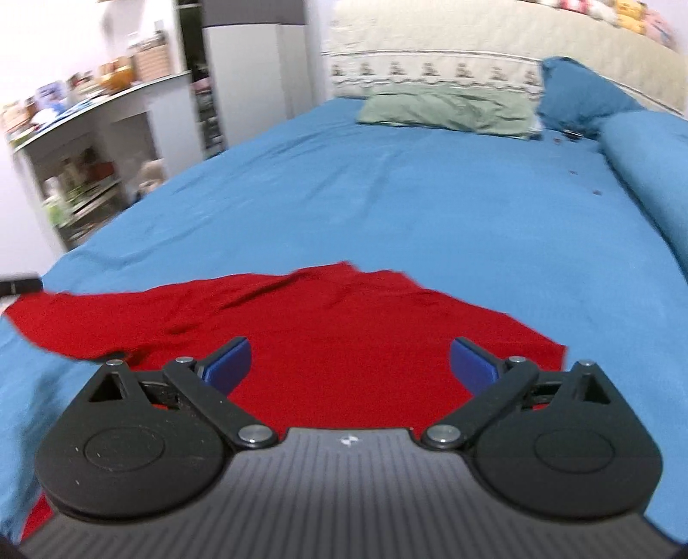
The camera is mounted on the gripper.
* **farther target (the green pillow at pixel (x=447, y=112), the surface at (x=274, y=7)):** The surface at (x=274, y=7)
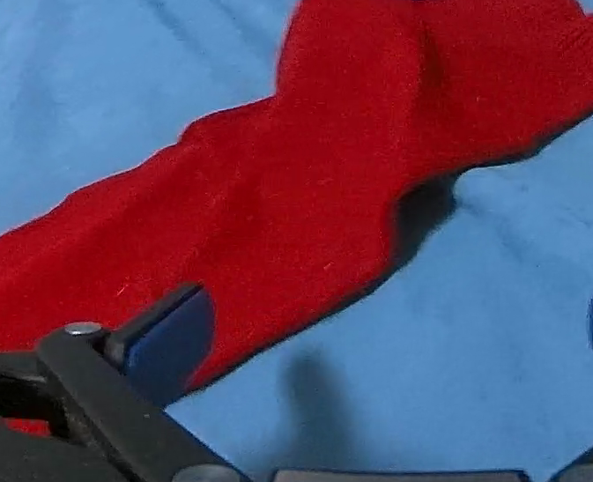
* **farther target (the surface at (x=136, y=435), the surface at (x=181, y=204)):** The surface at (x=181, y=204)
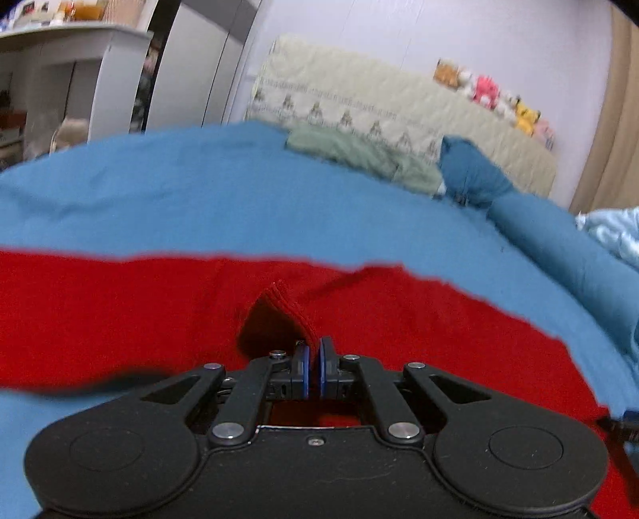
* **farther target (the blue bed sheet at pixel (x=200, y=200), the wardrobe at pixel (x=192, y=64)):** The wardrobe
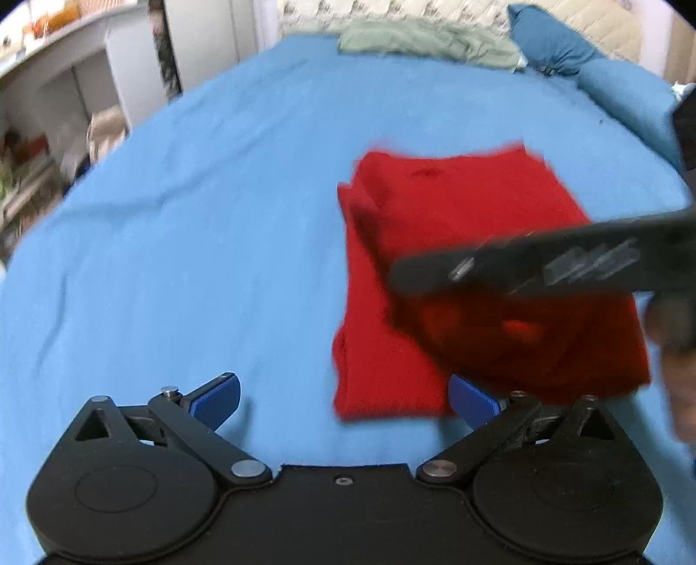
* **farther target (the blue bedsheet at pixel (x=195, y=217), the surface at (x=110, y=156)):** The surface at (x=110, y=156)
